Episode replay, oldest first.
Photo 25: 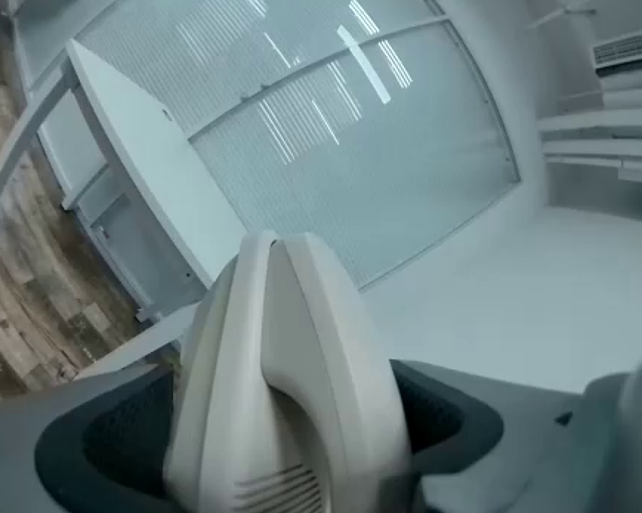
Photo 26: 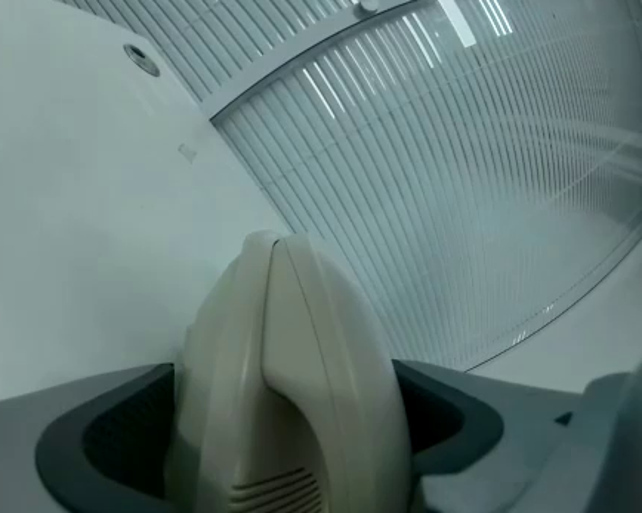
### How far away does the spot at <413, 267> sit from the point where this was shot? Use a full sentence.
The distance from the camera to the spot at <413, 267> is 0.532 m.

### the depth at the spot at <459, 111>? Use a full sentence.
The spot at <459, 111> has a depth from the camera of 0.373 m.

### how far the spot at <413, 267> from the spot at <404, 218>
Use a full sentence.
A straight line from the spot at <413, 267> to the spot at <404, 218> would be 0.130 m long.

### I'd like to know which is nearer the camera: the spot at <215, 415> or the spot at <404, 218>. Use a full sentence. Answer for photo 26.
When the spot at <215, 415> and the spot at <404, 218> are compared by distance to the camera, the closer is the spot at <215, 415>.

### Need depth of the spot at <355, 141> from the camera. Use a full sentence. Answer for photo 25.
The spot at <355, 141> lies at roughly 1.009 m from the camera.

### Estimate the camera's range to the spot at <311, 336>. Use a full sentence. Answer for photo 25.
Seen from the camera, the spot at <311, 336> lies at a depth of 0.077 m.

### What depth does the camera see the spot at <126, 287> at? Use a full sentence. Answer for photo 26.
From the lens, the spot at <126, 287> is about 0.089 m away.

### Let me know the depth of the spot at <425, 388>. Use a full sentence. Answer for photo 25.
The spot at <425, 388> lies at roughly 0.072 m from the camera.

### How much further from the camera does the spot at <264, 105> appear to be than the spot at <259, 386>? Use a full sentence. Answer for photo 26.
The additional distance from the camera to the spot at <264, 105>, beyond the spot at <259, 386>, is 0.263 m.

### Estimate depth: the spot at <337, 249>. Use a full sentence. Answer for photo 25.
The distance between the lens and the spot at <337, 249> is 1.125 m.

